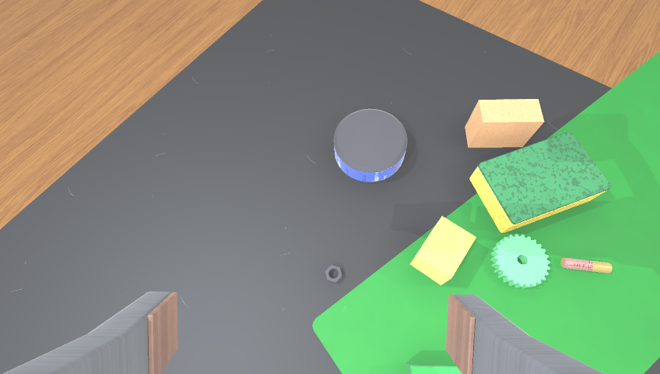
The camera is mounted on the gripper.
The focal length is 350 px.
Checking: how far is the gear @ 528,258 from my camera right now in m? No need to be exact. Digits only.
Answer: 0.36
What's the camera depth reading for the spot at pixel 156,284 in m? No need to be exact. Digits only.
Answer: 0.39
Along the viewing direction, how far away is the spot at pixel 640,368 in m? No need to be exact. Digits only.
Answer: 0.33
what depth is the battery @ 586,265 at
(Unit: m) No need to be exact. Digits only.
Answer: 0.36
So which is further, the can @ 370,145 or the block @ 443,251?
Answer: can
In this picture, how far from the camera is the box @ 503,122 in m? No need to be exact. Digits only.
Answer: 0.38
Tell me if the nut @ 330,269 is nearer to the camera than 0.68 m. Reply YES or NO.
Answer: YES
